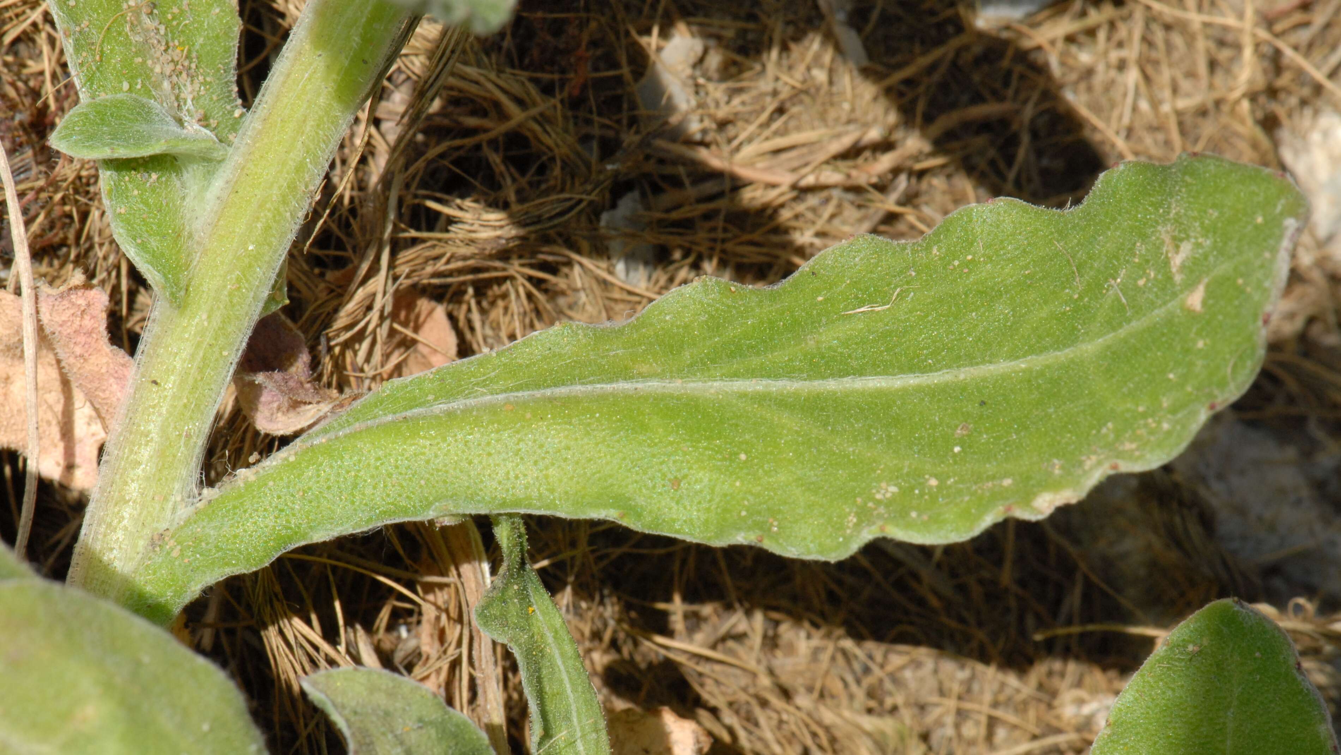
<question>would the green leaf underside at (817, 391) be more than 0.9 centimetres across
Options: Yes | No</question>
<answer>Yes</answer>
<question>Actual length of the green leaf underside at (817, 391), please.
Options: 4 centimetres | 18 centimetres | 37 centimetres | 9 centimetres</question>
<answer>9 centimetres</answer>
